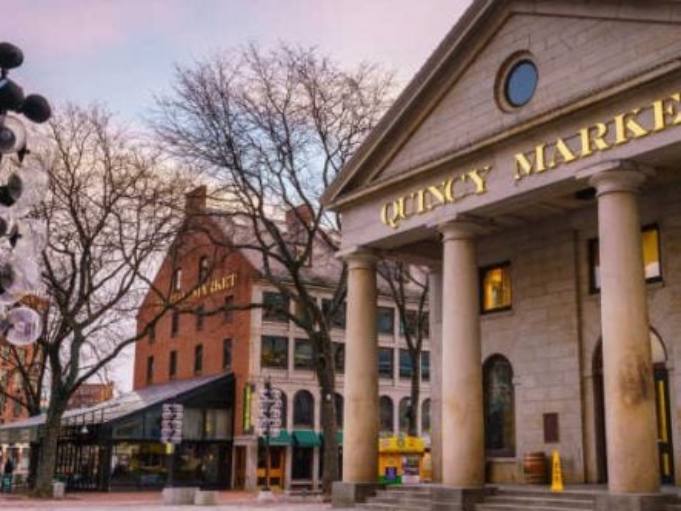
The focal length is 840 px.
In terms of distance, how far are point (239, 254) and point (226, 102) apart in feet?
69.4

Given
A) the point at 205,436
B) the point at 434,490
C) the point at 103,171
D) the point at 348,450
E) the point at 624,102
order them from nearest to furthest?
the point at 624,102, the point at 434,490, the point at 348,450, the point at 103,171, the point at 205,436

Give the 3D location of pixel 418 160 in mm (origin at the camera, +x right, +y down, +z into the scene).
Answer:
(2121, -2523, 22406)

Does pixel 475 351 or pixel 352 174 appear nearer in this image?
pixel 475 351

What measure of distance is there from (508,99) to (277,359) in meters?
32.2

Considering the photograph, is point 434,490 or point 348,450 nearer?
point 434,490

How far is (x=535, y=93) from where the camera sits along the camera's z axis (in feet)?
64.2

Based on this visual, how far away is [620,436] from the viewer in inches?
614

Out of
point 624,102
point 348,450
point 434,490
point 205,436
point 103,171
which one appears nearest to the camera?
point 624,102

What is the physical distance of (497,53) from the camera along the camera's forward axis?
21.1 meters

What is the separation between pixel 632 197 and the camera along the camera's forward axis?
651 inches

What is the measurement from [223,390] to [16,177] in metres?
43.2

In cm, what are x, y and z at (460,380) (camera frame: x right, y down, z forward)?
(285, 294, 1973)

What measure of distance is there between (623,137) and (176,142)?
16275 mm

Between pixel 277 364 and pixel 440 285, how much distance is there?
2561 centimetres

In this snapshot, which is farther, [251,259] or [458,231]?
[251,259]

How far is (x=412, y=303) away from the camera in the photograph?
53375 millimetres

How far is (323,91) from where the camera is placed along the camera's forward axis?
2897 centimetres

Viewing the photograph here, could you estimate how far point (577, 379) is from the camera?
21.2 metres

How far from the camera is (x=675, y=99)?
51.1 feet

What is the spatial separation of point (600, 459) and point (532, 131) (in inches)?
331

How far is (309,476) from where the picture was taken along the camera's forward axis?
5080 cm

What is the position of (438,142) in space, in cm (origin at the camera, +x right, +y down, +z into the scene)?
(264, -300, 2223)
